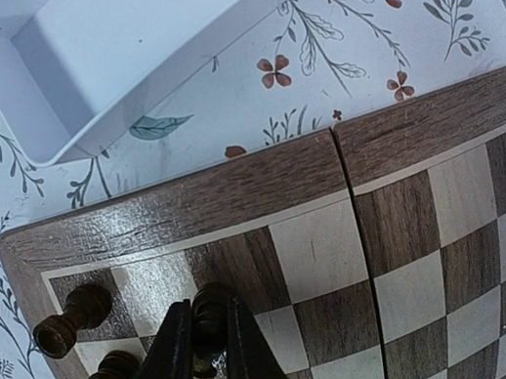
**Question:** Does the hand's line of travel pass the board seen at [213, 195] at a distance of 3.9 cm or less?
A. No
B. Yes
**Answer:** B. Yes

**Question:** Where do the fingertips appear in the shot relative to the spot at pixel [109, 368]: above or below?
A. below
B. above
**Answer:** B. above

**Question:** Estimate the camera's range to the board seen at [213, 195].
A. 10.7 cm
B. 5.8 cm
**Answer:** A. 10.7 cm

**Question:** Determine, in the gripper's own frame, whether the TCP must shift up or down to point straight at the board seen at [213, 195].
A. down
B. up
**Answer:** B. up

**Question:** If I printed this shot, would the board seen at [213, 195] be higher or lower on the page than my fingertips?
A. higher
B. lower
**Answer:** A. higher

